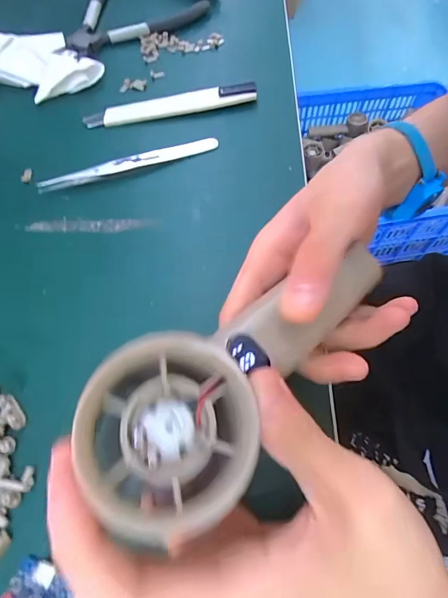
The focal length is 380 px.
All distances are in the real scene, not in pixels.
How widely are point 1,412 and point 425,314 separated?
0.345 m

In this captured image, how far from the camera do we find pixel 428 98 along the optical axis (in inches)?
34.94

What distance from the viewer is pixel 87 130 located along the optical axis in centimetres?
29.9

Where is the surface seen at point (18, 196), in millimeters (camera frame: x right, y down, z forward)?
(-143, -76, 276)

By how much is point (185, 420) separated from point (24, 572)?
12.0 centimetres

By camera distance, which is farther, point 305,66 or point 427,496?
point 305,66

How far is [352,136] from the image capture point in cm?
91.0

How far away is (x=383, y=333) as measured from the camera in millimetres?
181

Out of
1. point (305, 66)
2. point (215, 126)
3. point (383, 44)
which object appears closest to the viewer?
point (215, 126)

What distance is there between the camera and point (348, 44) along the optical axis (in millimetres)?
1646

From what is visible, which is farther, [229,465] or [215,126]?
[215,126]

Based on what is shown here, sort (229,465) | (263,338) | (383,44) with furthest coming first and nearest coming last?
(383,44) > (263,338) > (229,465)

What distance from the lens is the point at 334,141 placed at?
94.0 cm

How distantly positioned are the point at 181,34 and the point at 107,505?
375mm

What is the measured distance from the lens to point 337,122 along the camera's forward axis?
0.938m

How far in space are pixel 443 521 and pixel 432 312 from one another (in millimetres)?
168

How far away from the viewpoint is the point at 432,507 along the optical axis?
30.9 cm

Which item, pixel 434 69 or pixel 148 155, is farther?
pixel 434 69

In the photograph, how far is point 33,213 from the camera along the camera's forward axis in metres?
0.271

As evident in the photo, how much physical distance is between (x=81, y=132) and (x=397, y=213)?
0.254 meters

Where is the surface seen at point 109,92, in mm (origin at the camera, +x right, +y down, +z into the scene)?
(-97, -180, 315)

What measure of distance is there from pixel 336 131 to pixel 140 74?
2.536ft

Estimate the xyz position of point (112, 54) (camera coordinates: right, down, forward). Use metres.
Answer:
(-0.100, -0.223, 0.325)
